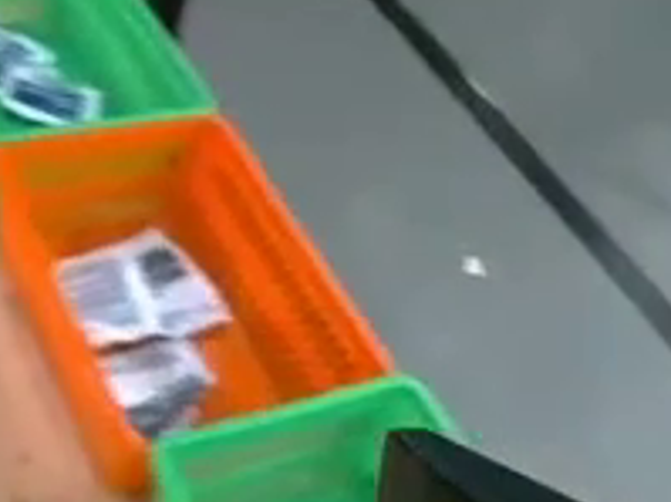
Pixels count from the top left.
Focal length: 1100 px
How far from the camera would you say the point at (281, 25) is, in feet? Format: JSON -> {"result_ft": 7.3}
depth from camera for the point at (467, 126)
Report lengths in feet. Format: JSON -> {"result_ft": 7.2}
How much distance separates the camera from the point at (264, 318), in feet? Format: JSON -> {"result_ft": 1.5}
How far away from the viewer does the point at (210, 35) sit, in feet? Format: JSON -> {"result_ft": 6.9}
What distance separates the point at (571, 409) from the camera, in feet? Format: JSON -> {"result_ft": 5.8}
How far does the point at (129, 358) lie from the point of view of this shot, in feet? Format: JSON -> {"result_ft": 1.5}
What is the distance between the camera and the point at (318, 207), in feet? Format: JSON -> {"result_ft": 6.2}
